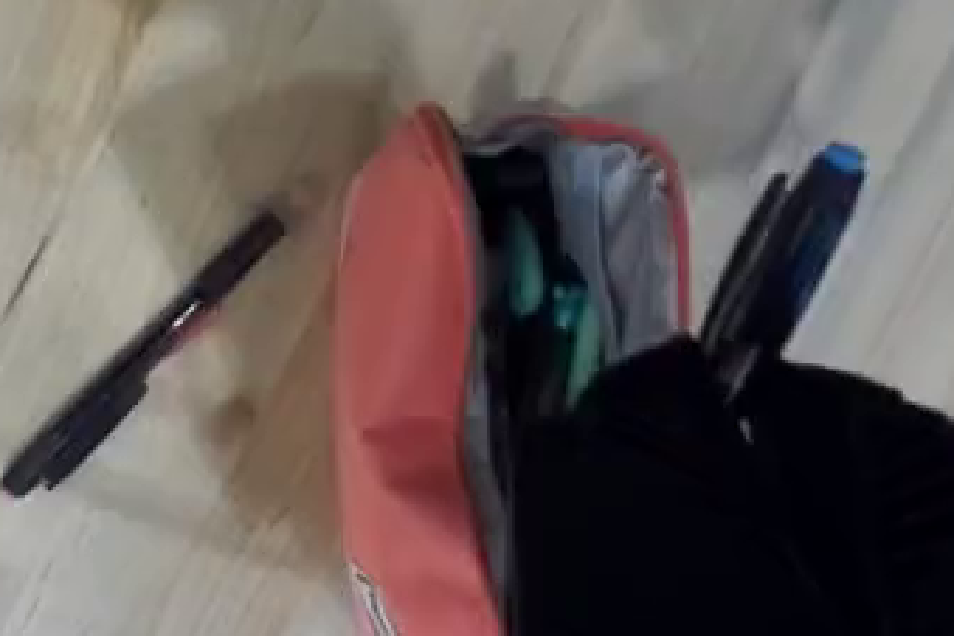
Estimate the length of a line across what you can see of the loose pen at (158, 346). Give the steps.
Physical size ≈ 12.9 cm
Opposite edges: (11, 494), (286, 220)
Apparent size = √((286 - 11)² + (494 - 220)²) = 388 px
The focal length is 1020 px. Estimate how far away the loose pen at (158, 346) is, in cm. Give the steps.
Distance from the camera = focal length × physical size / apparent size = 1020 × 12.9 / 388 = 33.9 cm
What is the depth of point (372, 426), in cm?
31.7
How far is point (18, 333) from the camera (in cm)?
34.2
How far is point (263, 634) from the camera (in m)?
0.382
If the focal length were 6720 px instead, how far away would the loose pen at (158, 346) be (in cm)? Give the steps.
Distance from the camera = focal length × physical size / apparent size = 6720 × 12.9 / 388 = 223.4 cm
